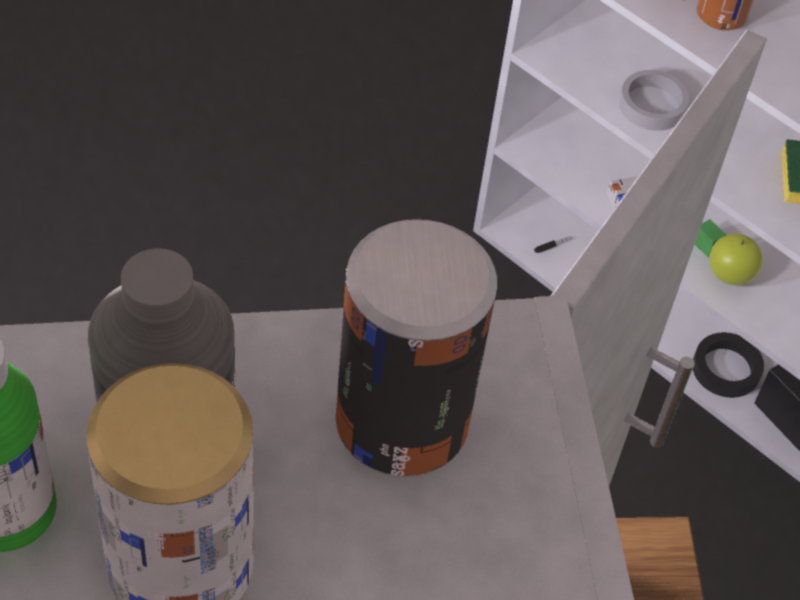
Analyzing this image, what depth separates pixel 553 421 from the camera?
79.4cm

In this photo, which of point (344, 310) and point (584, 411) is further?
point (584, 411)

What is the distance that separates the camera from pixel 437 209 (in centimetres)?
263.0

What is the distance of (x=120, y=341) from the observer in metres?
0.676

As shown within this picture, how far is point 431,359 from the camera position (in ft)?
2.247

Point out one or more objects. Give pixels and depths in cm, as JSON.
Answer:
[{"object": "can", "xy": [412, 345], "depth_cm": 67.6}]

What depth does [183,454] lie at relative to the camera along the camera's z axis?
2.052ft

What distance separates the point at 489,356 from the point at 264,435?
0.407 ft

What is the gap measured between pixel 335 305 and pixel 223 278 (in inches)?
7.22

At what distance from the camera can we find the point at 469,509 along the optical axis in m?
0.760

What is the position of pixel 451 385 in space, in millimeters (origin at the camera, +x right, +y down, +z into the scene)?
(23, 38, 708)

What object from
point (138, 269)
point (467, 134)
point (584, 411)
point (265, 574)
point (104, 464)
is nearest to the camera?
point (104, 464)

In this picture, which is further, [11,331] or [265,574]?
[11,331]

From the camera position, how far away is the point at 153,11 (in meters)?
2.861

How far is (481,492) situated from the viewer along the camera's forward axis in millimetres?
766

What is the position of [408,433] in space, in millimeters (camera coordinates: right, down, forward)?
(4, 62, 732)

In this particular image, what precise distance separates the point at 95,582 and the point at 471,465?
0.187 meters

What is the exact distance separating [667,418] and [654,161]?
377 millimetres
